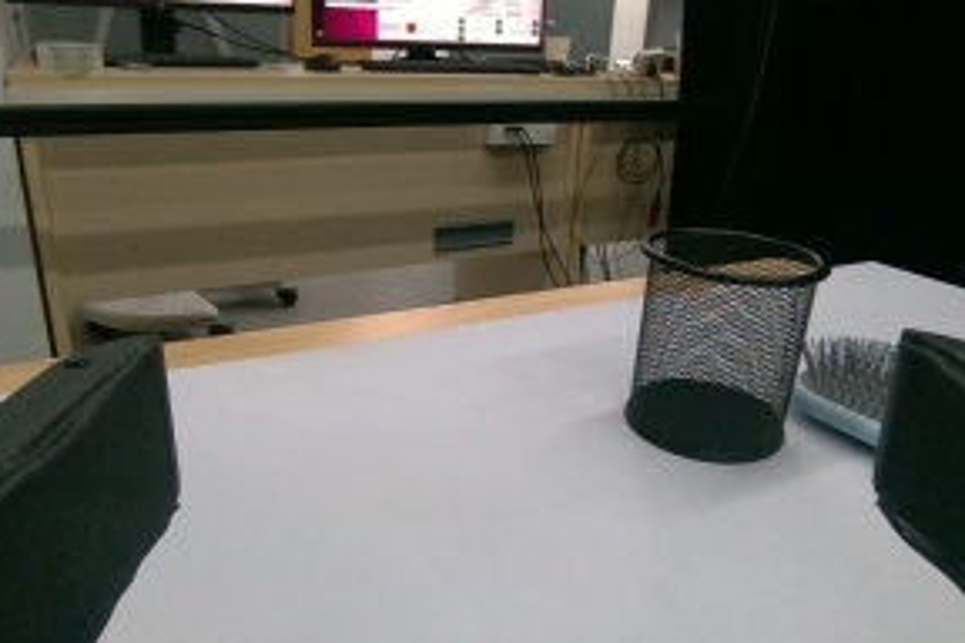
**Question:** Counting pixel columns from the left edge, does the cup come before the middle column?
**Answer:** no

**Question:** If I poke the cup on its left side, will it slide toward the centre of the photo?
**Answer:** no

